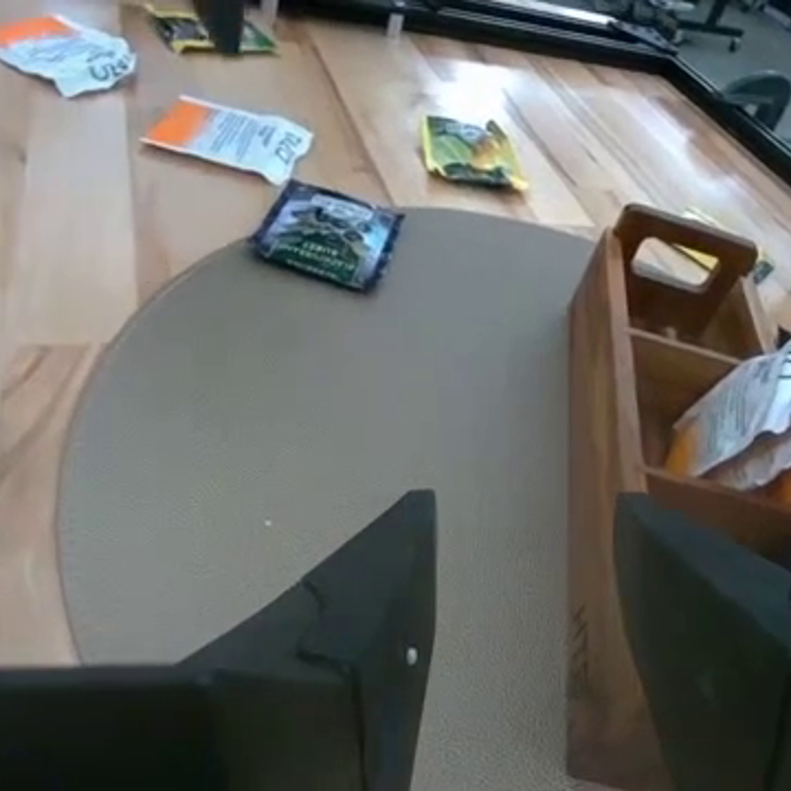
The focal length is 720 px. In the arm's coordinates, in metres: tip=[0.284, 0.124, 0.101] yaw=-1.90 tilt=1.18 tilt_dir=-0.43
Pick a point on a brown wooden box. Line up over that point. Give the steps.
Brown wooden box: at (631, 330)
Spot straight below the gripper: (396, 786)
Offset right in the picture ≈ 0.075 m
Offset up in the picture ≈ 0.163 m
Picture right, in the arm's axes = (cos(yaw), sin(yaw)) = (cos(-1.90), sin(-1.90)) = (-0.323, -0.946)
Picture up, in the arm's axes = (-sin(yaw), cos(yaw)) = (0.946, -0.323)
Move = offset right × picture right + offset up × picture up = 0.075 × (-0.323, -0.946) + 0.163 × (0.946, -0.323) = (0.130, -0.124) m
New position = tip + move = (0.284, 0.124) + (0.130, -0.124) = (0.414, 0.000) m
Length of the move = √(0.130² + (-0.124)²) = 0.180 m
Lined up to begin with (within 0.02 m)? 0.180 ≥ 0.02, so no
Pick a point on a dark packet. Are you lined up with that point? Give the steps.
Dark packet: at (328, 234)
Spot straight below the gripper: (396, 786)
Offset right in the picture ≈ -0.055 m
Offset up in the picture ≈ 0.248 m
Picture right, in the arm's axes = (cos(yaw), sin(yaw)) = (cos(-1.90), sin(-1.90)) = (-0.323, -0.946)
Picture up, in the arm's axes = (-sin(yaw), cos(yaw)) = (0.946, -0.323)
Move = offset right × picture right + offset up × picture up = -0.055 × (-0.323, -0.946) + 0.248 × (0.946, -0.323) = (0.252, -0.028) m
New position = tip + move = (0.284, 0.124) + (0.252, -0.028) = (0.536, 0.096) m
Length of the move = √(0.252² + (-0.028)²) = 0.254 m
Lined up (within 0.02 m)? 0.254 ≥ 0.02, so no
